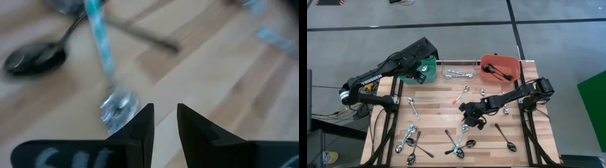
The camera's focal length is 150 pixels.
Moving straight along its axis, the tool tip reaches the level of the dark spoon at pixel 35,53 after 7 cm.
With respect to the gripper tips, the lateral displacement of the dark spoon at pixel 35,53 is 14 cm to the left.
